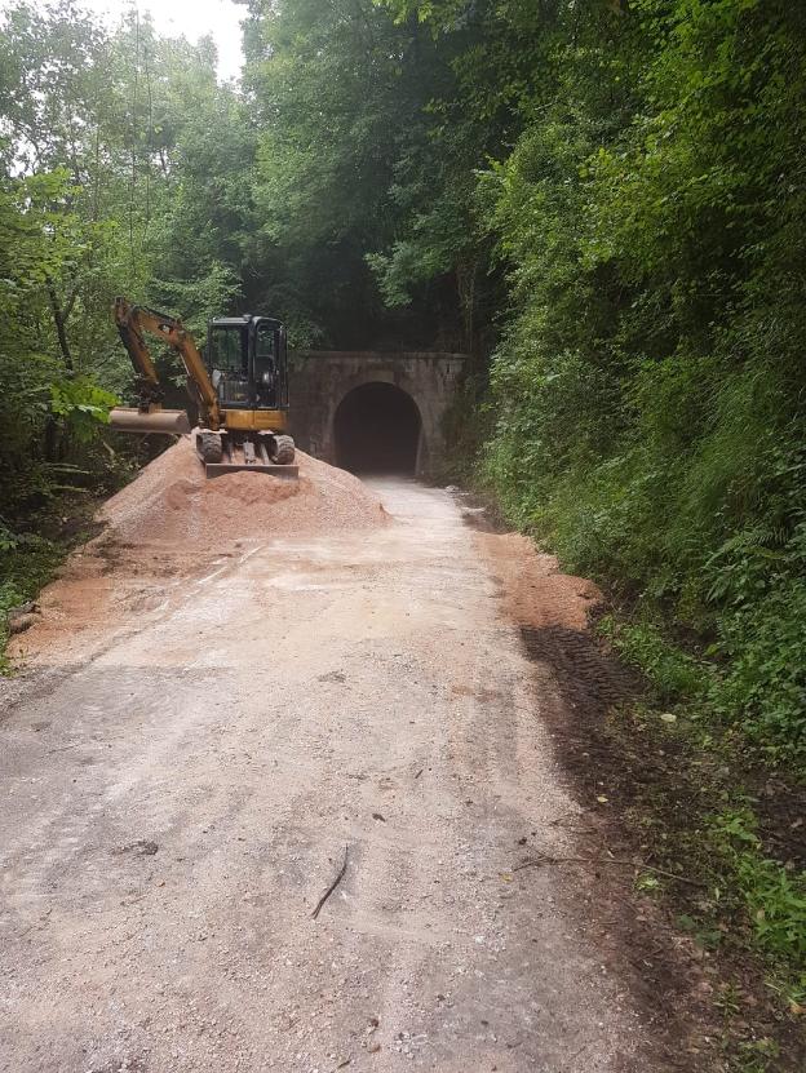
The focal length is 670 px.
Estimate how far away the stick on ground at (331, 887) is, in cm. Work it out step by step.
Edge pixels: (350, 847), (313, 919)
Real span ≈ 34.2 cm
Span in pixels = √((350 − 313)² + (919 − 847)²) = 81 px
Distance from the camera = focal length × real span ÷ span in pixels = 670 × 34.2 ÷ 81 = 282.9 cm
